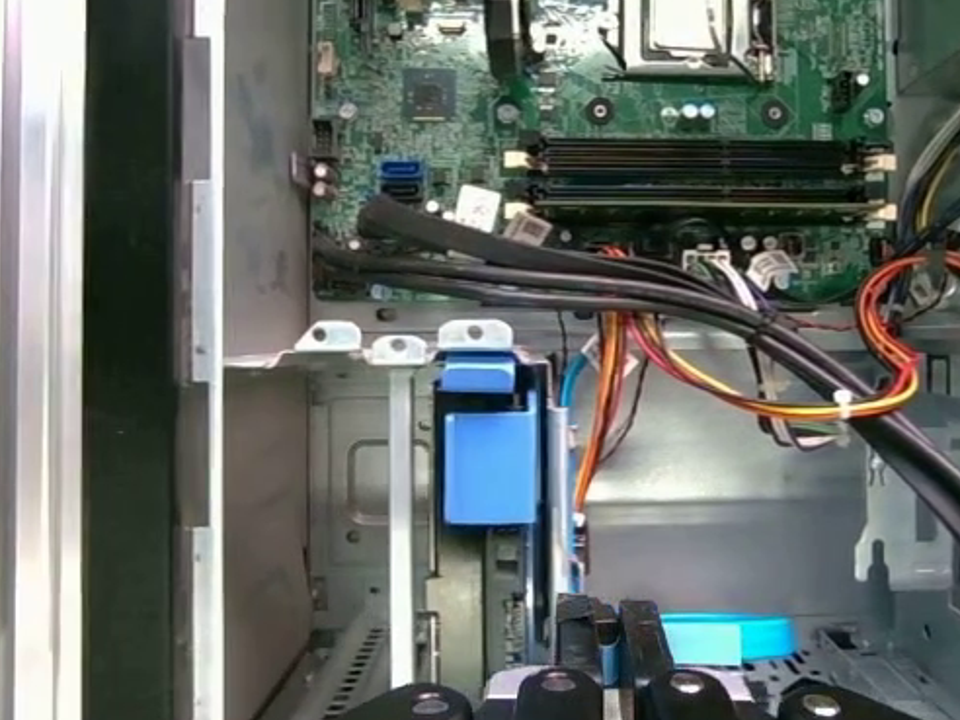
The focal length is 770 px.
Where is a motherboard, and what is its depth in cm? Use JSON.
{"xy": [584, 47], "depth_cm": 32.6}
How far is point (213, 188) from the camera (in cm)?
17.0
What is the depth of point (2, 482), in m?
0.327
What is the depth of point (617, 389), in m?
0.272
